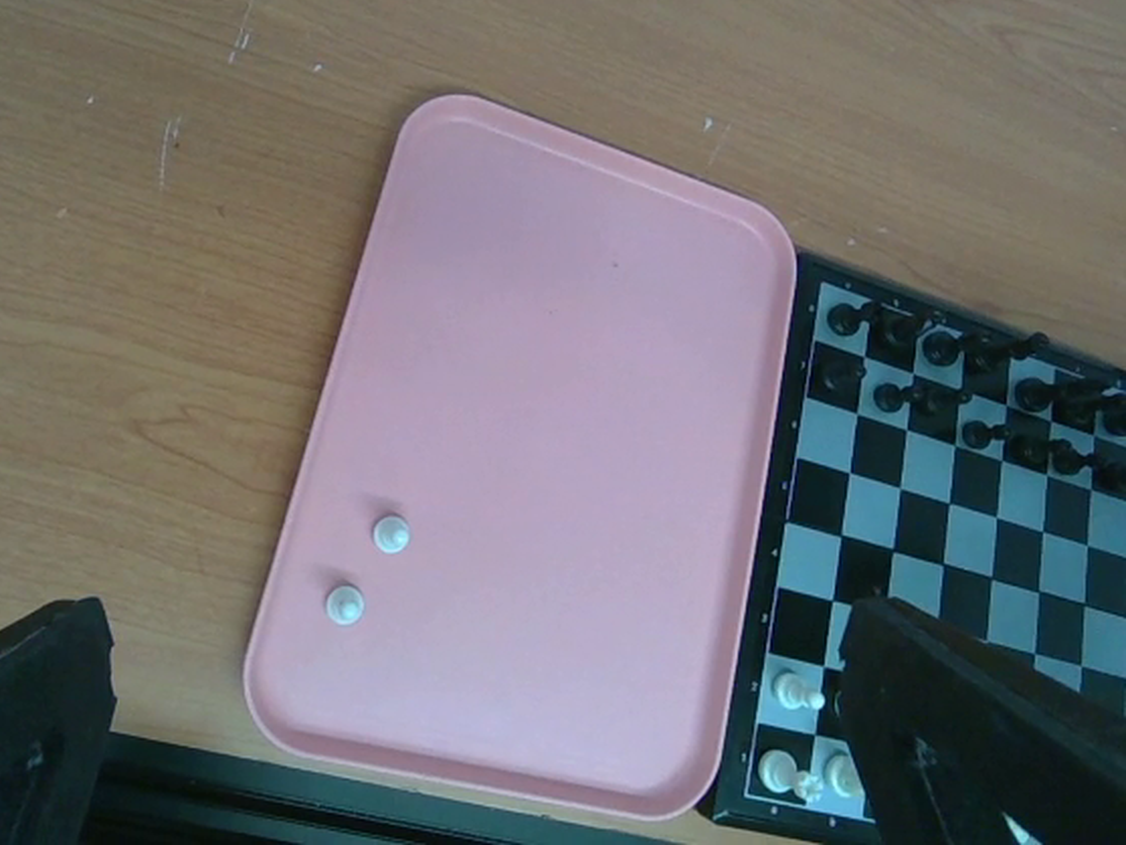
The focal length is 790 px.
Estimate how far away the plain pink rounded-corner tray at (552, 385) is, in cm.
36.7
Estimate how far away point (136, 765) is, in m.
0.31
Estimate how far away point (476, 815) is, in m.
0.34
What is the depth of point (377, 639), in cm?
33.9
